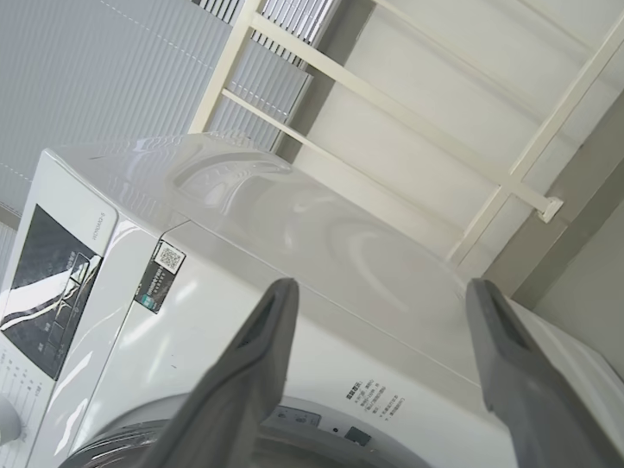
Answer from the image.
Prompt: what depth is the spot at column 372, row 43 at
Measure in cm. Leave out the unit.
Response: 103.1

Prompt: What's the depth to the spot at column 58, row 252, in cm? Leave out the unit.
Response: 39.4

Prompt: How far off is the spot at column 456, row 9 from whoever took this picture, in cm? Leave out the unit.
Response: 95.3

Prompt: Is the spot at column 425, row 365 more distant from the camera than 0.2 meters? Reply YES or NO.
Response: YES.

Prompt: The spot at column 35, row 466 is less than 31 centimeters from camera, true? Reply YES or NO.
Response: NO.

